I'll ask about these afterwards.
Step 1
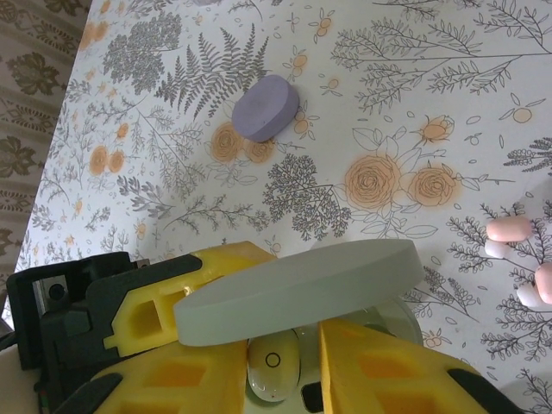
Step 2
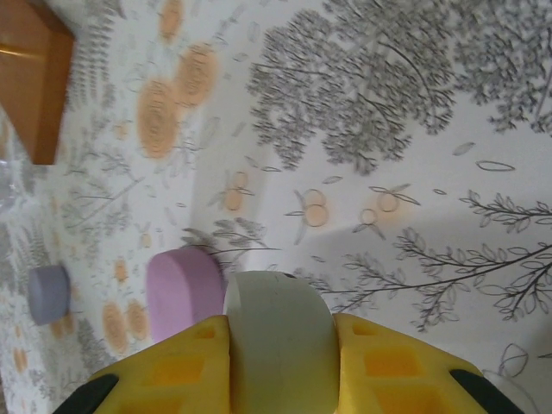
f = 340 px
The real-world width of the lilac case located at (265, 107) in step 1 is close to 0.057 meters.
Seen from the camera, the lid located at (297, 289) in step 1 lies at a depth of 0.064 meters.
